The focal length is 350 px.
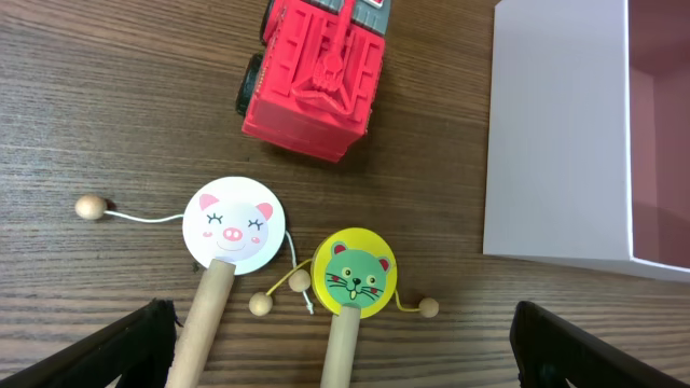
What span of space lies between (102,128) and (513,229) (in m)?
0.229

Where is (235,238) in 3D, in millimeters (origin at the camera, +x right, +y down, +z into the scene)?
(-54, 21, 172)

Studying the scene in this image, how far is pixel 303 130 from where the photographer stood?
0.485 feet

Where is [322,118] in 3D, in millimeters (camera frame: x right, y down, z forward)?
(-9, -30, 137)

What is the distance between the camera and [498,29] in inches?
10.08

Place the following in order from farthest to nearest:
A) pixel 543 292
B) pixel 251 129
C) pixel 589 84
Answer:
pixel 543 292
pixel 589 84
pixel 251 129

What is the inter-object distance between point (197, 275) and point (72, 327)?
5.5 cm

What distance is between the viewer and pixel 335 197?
7.99 inches

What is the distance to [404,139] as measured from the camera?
0.224 metres

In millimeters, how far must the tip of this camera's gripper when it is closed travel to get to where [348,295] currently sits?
95

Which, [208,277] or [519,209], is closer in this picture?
[208,277]

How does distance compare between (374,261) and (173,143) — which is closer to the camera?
(173,143)

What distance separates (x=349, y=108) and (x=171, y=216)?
104 millimetres

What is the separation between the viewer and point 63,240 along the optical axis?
15.6 cm

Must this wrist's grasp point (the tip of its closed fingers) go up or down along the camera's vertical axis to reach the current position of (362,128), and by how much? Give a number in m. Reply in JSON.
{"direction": "up", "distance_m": 0.061}

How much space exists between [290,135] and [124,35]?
10.5 centimetres

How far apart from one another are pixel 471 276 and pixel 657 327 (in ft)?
0.625

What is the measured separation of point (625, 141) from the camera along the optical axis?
157mm

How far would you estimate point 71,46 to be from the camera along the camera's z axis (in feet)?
0.547

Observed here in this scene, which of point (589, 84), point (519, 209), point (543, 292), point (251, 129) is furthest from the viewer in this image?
point (543, 292)

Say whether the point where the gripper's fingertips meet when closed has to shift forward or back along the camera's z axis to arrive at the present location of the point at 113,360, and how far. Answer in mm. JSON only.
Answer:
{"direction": "back", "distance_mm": 24}

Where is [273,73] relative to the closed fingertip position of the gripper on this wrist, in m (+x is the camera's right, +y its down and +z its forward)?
(-0.026, -0.079, 0.036)

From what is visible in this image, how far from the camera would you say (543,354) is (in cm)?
8.0

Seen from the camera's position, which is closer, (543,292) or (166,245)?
(166,245)

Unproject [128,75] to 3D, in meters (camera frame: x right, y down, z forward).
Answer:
(-0.109, -0.060, 0.174)

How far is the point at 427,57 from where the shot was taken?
23.8cm

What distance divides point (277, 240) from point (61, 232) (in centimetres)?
9.6
